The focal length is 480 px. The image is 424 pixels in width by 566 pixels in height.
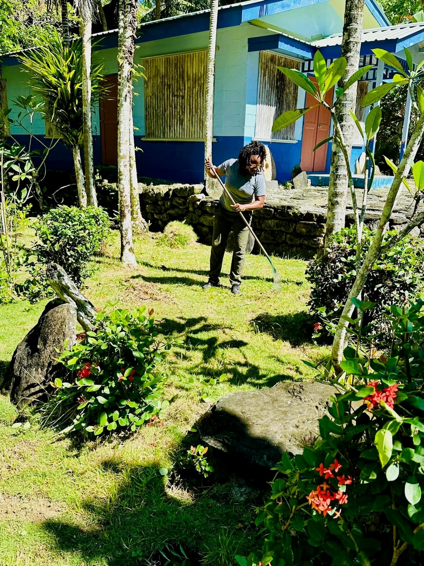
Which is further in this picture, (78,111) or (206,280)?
(78,111)

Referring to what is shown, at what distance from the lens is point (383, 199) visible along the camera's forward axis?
30.2 ft

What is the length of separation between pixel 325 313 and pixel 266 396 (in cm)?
109

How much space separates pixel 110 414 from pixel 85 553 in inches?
35.9

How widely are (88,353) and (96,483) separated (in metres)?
0.83

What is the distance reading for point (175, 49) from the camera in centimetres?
1035

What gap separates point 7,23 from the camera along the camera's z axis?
38.0 feet

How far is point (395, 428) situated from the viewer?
117cm

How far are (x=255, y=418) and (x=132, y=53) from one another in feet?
18.9

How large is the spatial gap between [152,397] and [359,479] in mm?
1946

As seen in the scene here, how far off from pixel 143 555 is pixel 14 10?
43.2ft

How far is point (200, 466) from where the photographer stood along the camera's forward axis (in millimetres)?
2832

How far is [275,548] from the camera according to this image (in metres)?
1.47

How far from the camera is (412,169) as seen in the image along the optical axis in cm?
190

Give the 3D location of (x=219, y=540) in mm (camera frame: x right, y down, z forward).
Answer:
(37, 1286, 2375)

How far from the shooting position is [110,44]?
11266mm

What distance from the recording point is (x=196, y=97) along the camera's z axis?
10.2 metres

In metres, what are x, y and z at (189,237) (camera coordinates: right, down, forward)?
(-0.41, -0.84, 8.75)

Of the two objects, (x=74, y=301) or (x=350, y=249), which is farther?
(x=350, y=249)

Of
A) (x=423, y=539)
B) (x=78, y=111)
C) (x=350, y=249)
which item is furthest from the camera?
(x=78, y=111)

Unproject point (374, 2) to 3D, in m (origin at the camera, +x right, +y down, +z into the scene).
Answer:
(4.12, -7.10, 12.05)

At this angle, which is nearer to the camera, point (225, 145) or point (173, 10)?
point (225, 145)

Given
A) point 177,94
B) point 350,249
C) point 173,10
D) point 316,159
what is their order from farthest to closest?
1. point 173,10
2. point 316,159
3. point 177,94
4. point 350,249
